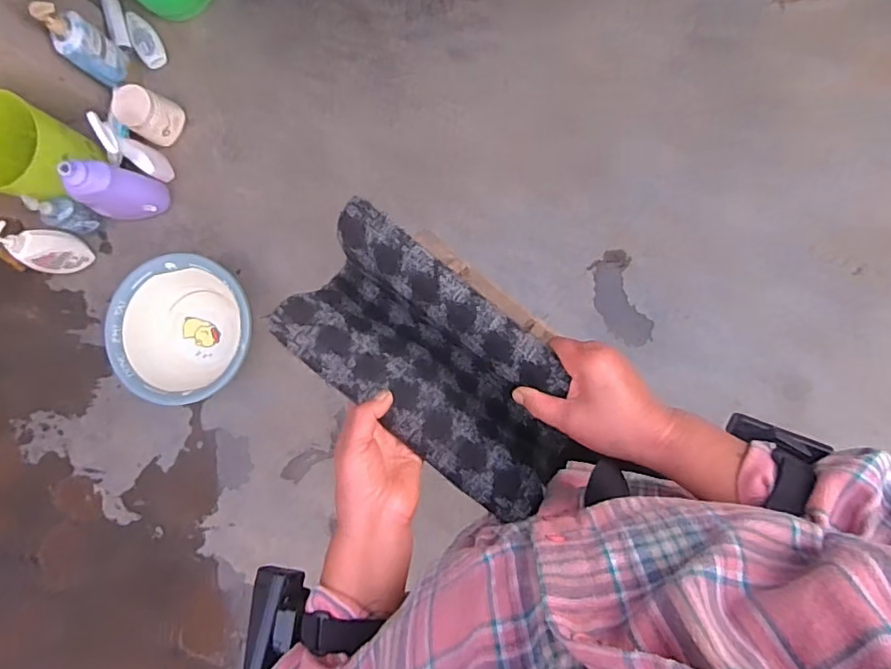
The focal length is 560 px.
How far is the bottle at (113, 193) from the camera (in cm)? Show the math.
Edges: (56, 168), (170, 206)
Real span ≈ 28.2 cm
Span in pixels = √((170 - 56)² + (206 - 168)²) = 120 px
Depth = focal length · real span / span in pixels = 560 · 28.2 / 120 = 131.6 cm
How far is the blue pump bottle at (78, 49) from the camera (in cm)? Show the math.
Edges: (29, 3), (126, 78)
Real span ≈ 27.9 cm
Span in pixels = √((126 - 29)² + (78 - 3)²) = 123 px
Depth = focal length · real span / span in pixels = 560 · 27.9 / 123 = 127.0 cm
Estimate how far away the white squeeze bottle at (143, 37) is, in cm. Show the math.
Edges: (125, 12), (162, 67)
Real span ≈ 17.0 cm
Span in pixels = √((162 - 125)² + (67 - 12)²) = 66 px
Depth = focal length · real span / span in pixels = 560 · 17.0 / 66 = 144.2 cm
